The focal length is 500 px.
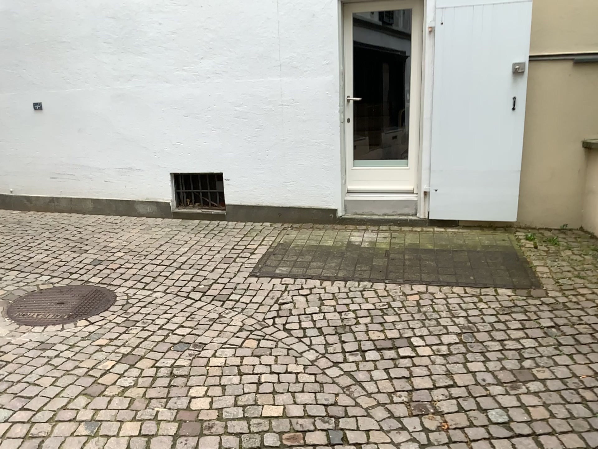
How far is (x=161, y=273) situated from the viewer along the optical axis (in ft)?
13.6

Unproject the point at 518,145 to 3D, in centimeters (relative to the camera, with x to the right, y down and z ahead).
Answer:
(201, -71, 444)

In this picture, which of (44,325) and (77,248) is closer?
(44,325)

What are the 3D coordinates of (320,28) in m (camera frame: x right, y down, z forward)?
(0.24, -1.85, 4.67)

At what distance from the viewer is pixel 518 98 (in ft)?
14.3

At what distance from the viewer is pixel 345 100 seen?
4867 mm

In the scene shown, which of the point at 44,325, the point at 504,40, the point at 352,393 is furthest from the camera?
the point at 504,40

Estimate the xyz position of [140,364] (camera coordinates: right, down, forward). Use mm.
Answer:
(-852, 775, 2752)

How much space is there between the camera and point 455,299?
135 inches

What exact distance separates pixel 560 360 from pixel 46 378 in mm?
2736

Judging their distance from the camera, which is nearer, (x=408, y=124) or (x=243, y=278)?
(x=243, y=278)

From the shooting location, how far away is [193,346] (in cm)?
297

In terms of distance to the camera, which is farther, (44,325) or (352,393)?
(44,325)

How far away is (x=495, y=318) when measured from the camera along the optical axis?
314cm

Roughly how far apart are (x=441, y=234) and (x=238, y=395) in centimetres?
282

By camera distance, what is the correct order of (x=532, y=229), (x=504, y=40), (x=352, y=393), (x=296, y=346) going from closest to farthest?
(x=352, y=393) → (x=296, y=346) → (x=504, y=40) → (x=532, y=229)

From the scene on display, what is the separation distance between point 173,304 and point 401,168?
2.65 meters

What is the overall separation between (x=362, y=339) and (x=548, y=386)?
3.34ft

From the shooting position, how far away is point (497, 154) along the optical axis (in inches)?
177

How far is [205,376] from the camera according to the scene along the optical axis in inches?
104

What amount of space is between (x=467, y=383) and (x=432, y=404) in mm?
266

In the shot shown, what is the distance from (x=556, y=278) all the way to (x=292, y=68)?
2.98 metres

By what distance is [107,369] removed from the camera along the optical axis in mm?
2703
